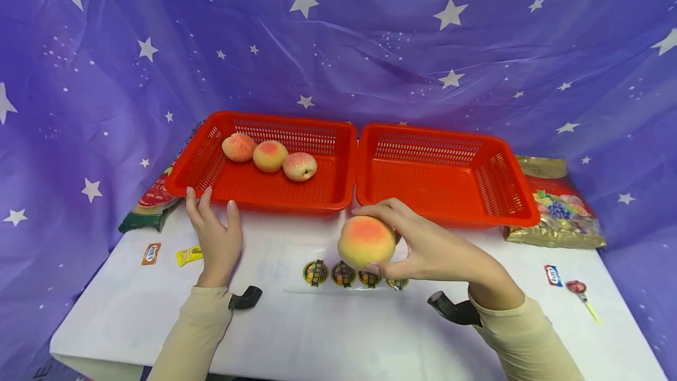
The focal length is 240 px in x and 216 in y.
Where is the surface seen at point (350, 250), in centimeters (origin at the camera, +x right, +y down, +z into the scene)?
(1.6, 7.9, 28.9)

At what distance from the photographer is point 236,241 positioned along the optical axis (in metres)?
0.416

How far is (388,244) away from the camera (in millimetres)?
286

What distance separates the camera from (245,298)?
39.8 centimetres

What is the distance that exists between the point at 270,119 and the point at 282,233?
303 mm

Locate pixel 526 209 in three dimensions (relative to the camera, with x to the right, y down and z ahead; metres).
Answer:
(0.366, 0.041, 0.468)

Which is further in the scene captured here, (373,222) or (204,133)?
(204,133)

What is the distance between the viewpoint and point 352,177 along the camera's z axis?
48.2 centimetres

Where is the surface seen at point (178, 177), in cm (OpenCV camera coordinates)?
(-29.8, -2.7, 45.3)

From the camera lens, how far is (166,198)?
0.506 metres

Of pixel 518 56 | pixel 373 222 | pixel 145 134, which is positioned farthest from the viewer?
pixel 145 134

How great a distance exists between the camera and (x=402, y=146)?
0.628 metres

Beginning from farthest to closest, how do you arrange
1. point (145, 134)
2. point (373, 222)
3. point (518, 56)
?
1. point (145, 134)
2. point (518, 56)
3. point (373, 222)

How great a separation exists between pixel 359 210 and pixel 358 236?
0.130 ft

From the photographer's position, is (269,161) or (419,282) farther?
(269,161)

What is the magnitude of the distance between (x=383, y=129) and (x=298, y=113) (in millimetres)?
219

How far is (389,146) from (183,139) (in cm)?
52.4

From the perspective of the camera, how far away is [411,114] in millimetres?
580

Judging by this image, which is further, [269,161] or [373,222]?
[269,161]

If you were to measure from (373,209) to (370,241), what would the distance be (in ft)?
0.140

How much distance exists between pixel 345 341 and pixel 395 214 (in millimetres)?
274

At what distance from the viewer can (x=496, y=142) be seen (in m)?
0.560

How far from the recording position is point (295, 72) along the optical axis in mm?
518
